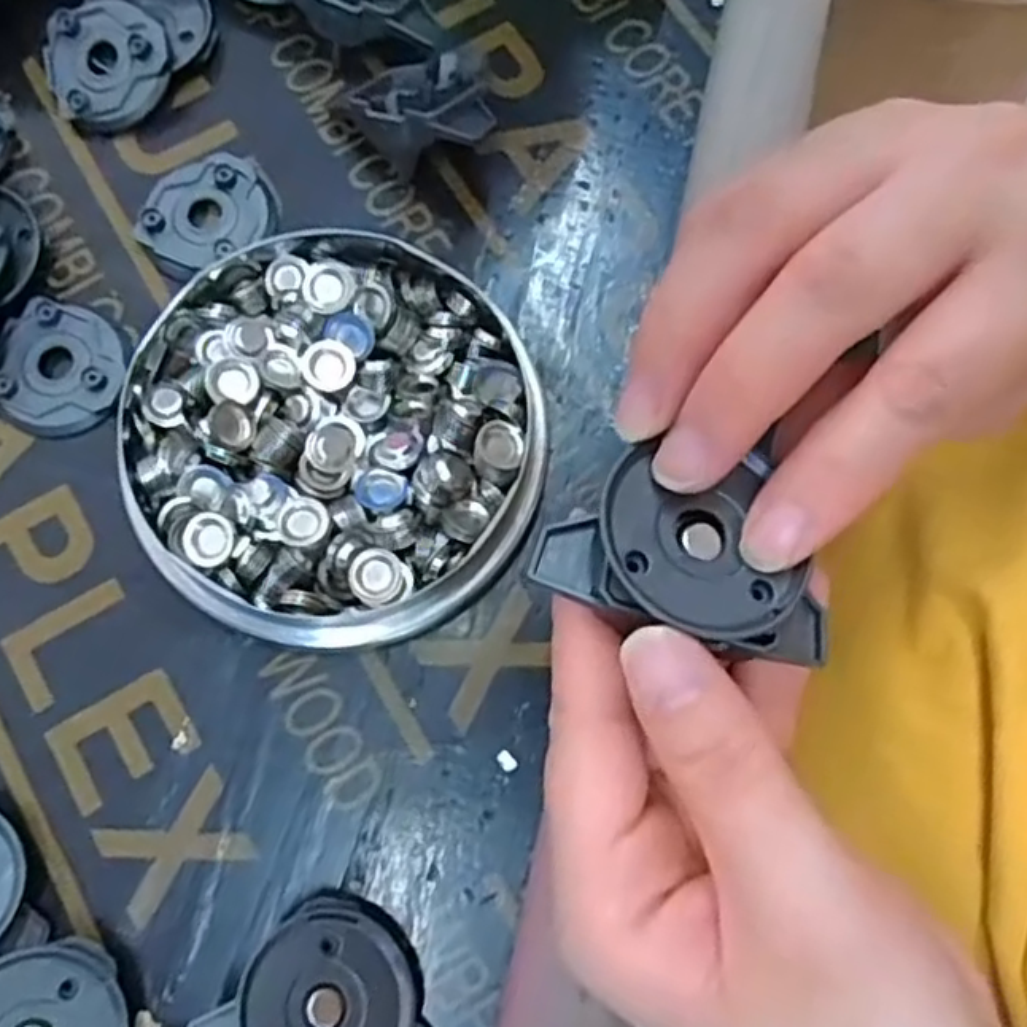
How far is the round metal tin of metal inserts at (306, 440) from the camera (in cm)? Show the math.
Edges: (117, 440), (549, 440)
Actual span ≈ 12.3 cm
Span in the image = 549 - 117 = 432 px
Focal length ≈ 940 px
Distance from the camera = focal length × actual span / span in the image = 940 × 12.3 / 432 = 26.8 cm
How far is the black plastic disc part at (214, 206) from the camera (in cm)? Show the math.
Edges: (140, 243), (267, 179)
Actual span ≈ 4.5 cm
Span in the image = √((267 - 140)² + (243 - 179)²) = 142 px
Distance from the camera = focal length × actual span / span in the image = 940 × 4.5 / 142 = 29.8 cm
